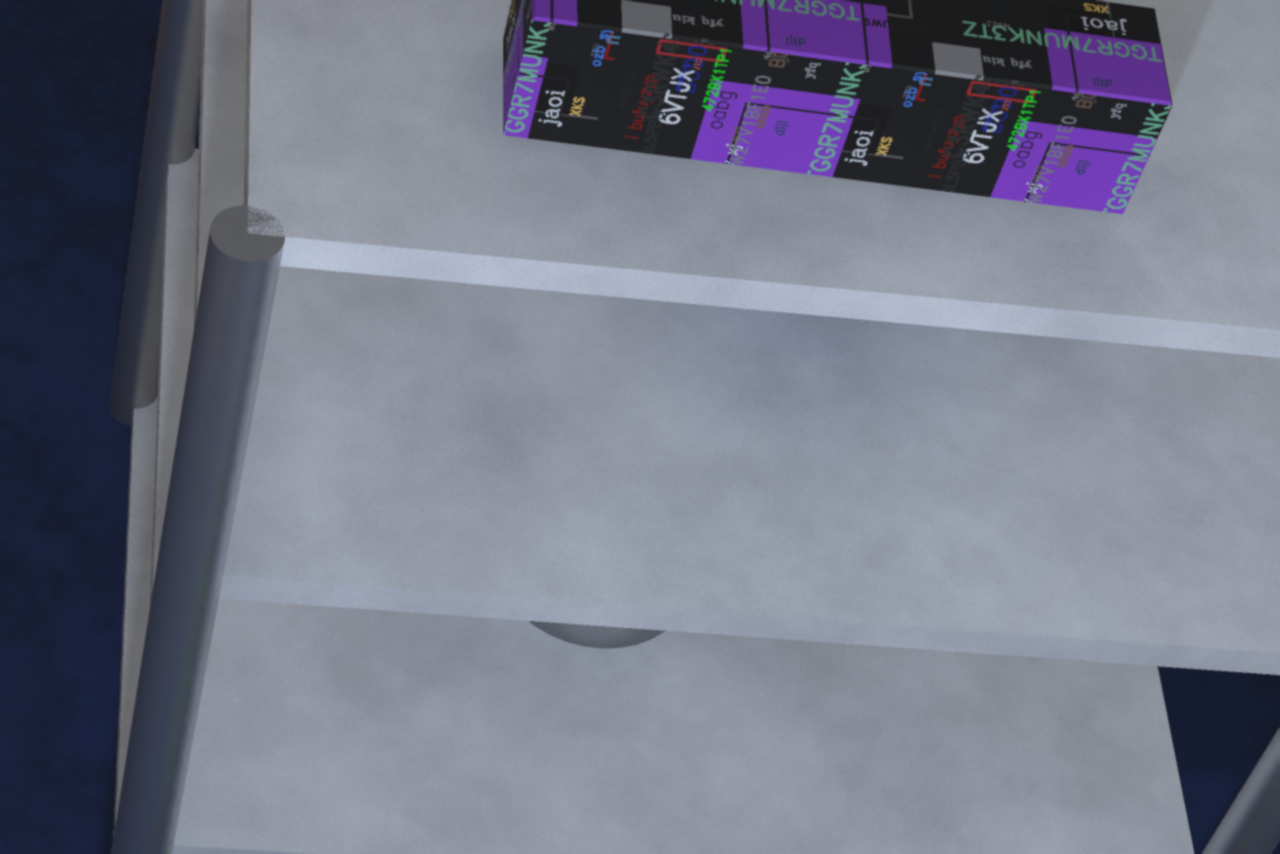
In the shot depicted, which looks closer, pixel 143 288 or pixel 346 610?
pixel 346 610

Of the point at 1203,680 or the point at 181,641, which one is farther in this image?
the point at 1203,680

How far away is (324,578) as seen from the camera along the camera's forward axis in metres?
0.990

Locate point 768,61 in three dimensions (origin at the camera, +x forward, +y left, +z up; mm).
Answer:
(893, -34, 98)

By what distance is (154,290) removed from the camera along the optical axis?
134.2 cm

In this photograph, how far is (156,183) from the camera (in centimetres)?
129.5

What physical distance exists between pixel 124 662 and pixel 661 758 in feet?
0.867

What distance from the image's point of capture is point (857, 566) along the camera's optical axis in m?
1.035

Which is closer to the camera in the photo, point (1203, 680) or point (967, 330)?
point (967, 330)

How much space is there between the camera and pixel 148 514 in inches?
53.69

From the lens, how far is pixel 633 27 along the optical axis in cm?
88.4

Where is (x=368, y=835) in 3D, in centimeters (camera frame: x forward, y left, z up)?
(111.2, 9.0, -13.6)

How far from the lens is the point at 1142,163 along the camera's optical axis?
927 mm

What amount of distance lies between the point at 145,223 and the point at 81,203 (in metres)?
0.175

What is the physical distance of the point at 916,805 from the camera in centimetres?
116.6

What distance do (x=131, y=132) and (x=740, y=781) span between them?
51.3cm

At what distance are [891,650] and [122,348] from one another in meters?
0.364
